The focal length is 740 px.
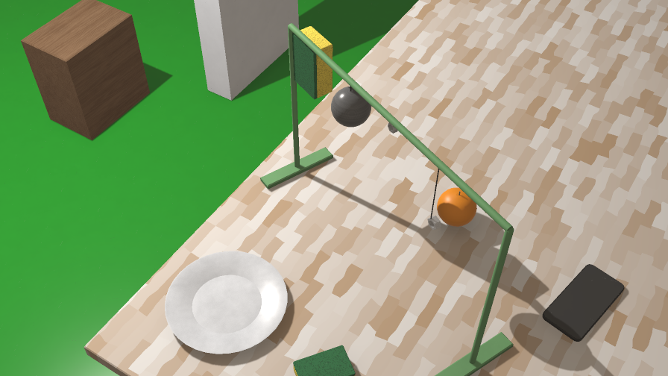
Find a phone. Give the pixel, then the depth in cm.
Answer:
(583, 302), 131.6 cm

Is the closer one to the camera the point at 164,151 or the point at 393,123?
the point at 393,123

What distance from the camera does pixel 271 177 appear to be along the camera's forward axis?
151.3 centimetres

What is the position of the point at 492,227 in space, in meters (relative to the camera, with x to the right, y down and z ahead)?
(0.308, 0.076, 1.443)

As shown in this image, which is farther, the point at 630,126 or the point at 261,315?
the point at 630,126

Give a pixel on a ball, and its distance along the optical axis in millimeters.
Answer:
(350,107), 1185 millimeters

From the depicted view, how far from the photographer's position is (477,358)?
48.67 inches

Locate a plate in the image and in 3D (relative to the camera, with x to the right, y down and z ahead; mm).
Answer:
[226, 302], at (-192, 203, 1317)

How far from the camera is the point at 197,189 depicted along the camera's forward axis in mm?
2620

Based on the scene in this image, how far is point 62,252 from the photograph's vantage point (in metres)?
2.428

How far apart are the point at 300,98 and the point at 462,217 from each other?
64.92 inches

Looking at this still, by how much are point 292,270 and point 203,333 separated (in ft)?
0.665

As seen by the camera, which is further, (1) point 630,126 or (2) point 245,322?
(1) point 630,126

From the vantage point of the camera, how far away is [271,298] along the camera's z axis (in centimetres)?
131.7

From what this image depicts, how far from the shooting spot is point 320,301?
132.5 centimetres

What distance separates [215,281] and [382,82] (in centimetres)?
65.8

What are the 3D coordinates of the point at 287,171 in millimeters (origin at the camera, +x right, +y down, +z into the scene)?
(-96, -35, 1524)

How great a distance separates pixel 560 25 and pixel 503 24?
144mm

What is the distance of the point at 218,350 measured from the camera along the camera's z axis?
1.241 meters

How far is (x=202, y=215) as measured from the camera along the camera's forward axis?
8.323 feet

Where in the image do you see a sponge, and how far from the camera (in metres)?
(312, 64), 1.268 metres
